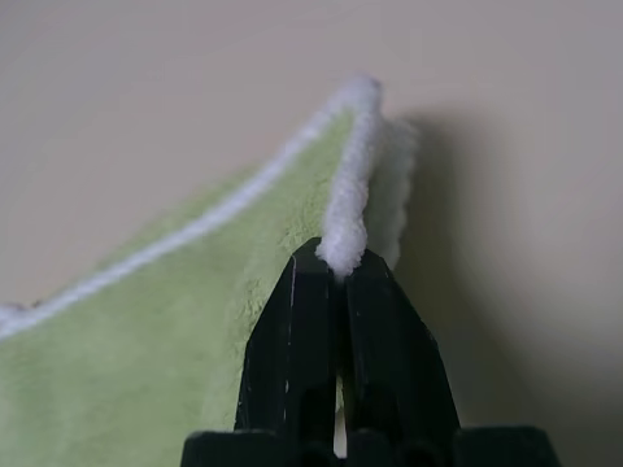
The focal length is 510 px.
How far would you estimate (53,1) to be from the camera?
1.965 ft

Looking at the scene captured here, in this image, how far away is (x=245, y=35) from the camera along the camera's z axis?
27.2cm

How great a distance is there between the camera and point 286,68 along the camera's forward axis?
23.5 centimetres

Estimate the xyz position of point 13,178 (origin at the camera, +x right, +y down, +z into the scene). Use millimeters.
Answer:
(-229, -42, 379)

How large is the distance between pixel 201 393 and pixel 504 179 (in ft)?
0.355

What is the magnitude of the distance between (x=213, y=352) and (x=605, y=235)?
111 mm

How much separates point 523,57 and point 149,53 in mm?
256

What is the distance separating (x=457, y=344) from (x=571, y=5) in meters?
0.113

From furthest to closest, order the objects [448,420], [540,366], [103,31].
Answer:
[103,31]
[540,366]
[448,420]

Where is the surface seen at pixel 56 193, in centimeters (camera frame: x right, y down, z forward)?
(-16.2, -2.5, 31.7)

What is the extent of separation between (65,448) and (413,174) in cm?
15.3

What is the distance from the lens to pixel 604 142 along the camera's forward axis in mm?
136

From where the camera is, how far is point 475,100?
0.542 feet

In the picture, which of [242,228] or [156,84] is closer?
[242,228]

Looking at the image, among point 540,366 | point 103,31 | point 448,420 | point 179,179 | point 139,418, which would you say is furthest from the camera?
point 103,31

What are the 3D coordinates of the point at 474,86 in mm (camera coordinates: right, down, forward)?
(53, -48, 169)

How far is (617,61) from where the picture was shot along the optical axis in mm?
144

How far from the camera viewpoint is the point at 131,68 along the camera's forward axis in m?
0.343

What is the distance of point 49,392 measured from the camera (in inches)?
7.74

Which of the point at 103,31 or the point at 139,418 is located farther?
the point at 103,31

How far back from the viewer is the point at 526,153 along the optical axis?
147 millimetres

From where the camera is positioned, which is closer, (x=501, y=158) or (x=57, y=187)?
(x=501, y=158)

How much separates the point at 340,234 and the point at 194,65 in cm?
21.4
